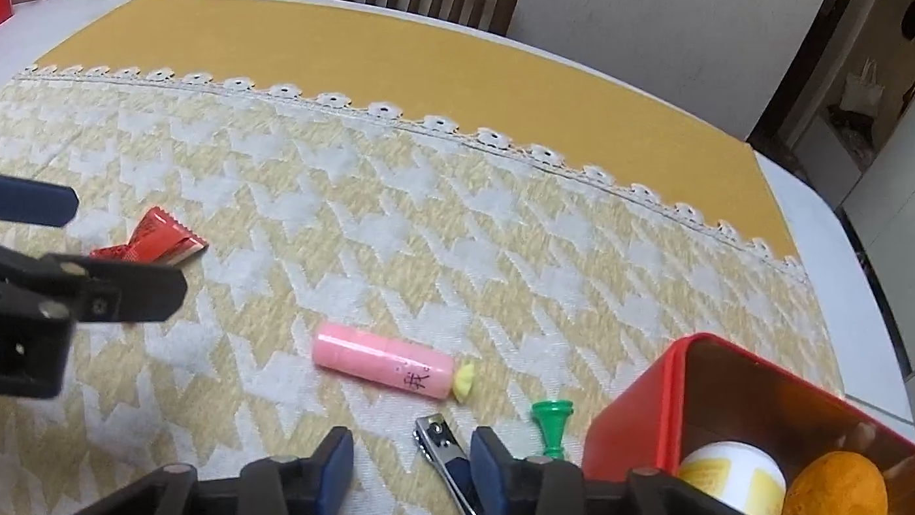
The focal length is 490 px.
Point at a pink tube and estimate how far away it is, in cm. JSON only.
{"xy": [382, 360], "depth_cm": 17.4}
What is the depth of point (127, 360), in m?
0.171
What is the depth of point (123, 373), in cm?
16.8
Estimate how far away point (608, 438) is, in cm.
16.2
